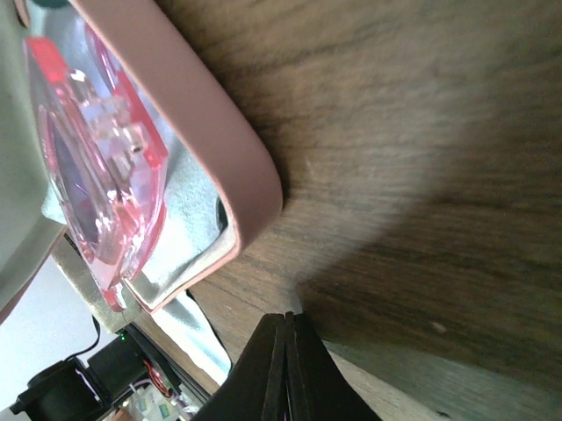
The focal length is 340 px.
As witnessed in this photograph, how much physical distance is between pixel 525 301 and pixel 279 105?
0.046 metres

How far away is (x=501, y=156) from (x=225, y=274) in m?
0.096

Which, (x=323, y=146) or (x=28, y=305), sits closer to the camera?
(x=323, y=146)

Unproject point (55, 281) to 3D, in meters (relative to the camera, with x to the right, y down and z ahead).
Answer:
(-0.441, 0.141, 0.670)

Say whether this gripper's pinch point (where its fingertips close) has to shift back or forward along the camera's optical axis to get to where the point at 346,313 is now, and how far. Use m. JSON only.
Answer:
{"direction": "back", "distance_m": 0.018}

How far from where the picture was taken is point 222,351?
0.181 m

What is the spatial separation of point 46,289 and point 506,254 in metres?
0.797

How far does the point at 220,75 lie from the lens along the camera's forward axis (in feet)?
0.213

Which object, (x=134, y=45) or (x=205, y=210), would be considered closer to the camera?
(x=134, y=45)

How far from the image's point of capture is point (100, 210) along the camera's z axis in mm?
105

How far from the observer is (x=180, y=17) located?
64mm

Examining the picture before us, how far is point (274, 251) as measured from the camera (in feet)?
0.280

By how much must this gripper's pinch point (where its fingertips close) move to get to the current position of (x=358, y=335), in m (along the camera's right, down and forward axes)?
(0.017, -0.006, -0.017)

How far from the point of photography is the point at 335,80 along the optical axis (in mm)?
48

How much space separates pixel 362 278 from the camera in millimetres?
67

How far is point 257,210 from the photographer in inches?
2.37

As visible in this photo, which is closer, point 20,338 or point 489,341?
point 489,341

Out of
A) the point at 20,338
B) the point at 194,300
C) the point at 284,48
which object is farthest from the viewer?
the point at 20,338

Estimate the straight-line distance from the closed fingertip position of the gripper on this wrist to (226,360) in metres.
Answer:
0.108

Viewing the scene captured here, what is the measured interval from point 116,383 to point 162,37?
499mm

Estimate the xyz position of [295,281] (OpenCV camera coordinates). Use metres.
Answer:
(0.004, 0.018, 0.087)

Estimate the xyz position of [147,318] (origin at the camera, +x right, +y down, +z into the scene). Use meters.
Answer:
(-0.127, 0.105, 0.329)

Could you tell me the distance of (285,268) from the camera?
8.6 cm

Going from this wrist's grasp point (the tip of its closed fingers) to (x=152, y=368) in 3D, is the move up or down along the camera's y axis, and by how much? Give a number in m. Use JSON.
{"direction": "down", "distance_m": 0.172}

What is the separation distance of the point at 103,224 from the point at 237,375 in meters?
0.073

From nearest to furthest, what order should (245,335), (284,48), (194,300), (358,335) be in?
(284,48)
(358,335)
(245,335)
(194,300)

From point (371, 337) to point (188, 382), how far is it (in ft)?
1.161
